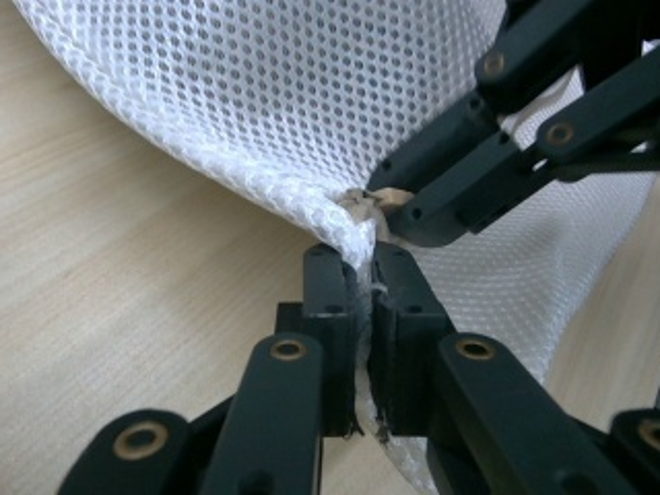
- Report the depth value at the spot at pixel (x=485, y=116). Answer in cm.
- Approximately 11.4 cm.
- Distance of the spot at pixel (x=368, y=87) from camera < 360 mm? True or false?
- true
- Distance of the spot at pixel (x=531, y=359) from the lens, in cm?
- Depth: 17.2 cm.
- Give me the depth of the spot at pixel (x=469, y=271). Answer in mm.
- Around 180 mm.
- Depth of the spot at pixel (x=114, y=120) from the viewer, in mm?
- Estimated at 178 mm.
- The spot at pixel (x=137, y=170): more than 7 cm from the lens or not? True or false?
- true
